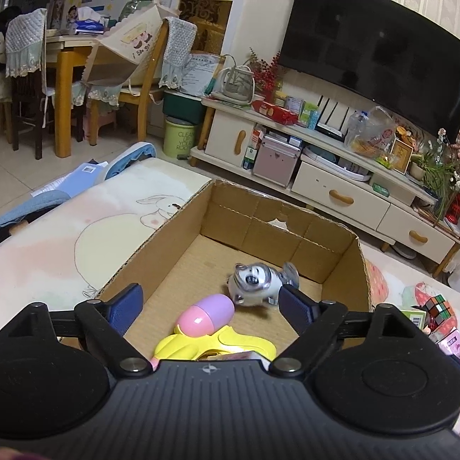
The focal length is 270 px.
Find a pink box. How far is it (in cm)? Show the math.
Pixel: (276, 159)
Edges: (257, 153), (294, 168)
Apparent span = sqrt((294 - 257)^2 + (168 - 153)^2) = 40 px
Real span: about 19.6 cm
Distance from the camera = focal length * real span / apparent span = 270 * 19.6 / 40 = 132.3 cm
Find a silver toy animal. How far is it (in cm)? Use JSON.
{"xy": [253, 285], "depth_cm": 24.5}
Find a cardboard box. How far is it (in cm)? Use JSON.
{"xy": [229, 224], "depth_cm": 33.0}
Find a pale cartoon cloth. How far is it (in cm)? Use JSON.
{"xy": [182, 31], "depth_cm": 114.3}
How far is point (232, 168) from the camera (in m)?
1.38
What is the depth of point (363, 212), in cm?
115.0
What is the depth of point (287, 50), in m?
1.17
